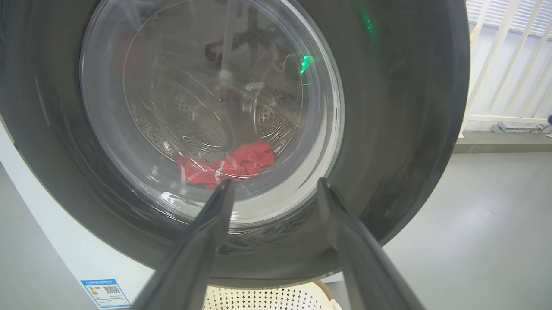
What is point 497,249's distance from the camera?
635 millimetres

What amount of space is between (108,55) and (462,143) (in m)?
1.683

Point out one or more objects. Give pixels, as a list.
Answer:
- red clothes [228, 164]

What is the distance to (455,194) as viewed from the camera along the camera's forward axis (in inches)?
34.97

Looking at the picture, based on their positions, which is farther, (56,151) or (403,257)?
(403,257)

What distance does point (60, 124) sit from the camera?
9.31 inches

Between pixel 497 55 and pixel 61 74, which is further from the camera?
pixel 497 55

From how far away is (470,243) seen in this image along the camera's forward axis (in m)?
0.658

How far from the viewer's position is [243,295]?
1.414ft

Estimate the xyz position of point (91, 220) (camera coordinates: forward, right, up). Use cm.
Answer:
(27.6, -25.4, -9.7)

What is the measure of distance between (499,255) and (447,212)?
0.198m

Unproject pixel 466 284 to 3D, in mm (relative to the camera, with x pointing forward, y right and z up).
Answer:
(532, 511, -363)

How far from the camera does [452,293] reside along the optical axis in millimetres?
509

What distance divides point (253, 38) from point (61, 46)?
8.14 inches

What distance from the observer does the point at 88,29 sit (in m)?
0.213

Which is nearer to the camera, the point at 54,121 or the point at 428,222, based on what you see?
the point at 54,121

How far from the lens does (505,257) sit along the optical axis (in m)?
0.606

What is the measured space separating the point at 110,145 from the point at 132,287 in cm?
31.5
